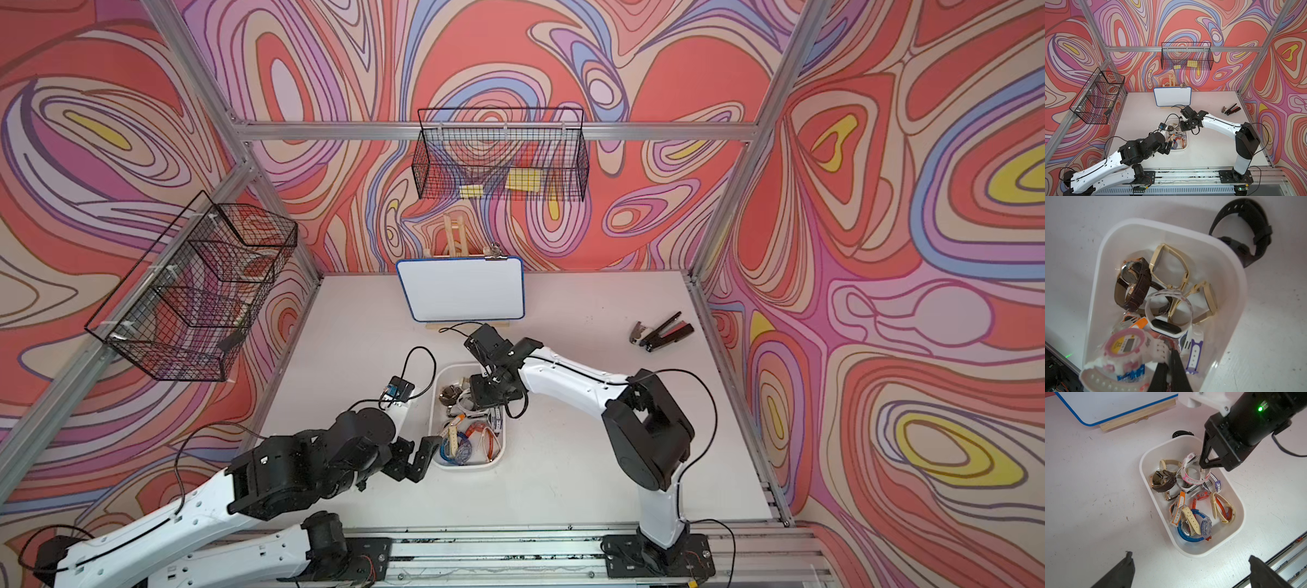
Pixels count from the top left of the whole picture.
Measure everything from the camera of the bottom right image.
From the jaws, how far left or right is the white storage box at (1240, 504)?
Answer: right by 10.6 centimetres
Is the metal rail at (1299, 550) less than 10 centimetres from the gripper's fingertips? Answer yes or no.
Answer: no
tcp to the white storage box at (1240, 504) along the approach axis, how far
Answer: about 16.2 centimetres
